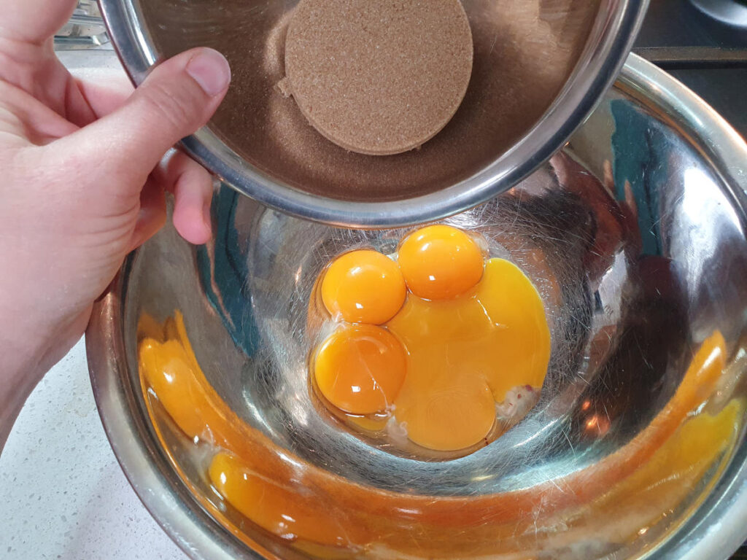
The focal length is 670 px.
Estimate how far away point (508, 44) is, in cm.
23.2
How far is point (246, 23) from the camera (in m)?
0.235
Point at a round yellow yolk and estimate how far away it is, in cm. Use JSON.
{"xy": [360, 369], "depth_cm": 28.4}
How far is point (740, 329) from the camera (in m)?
0.242
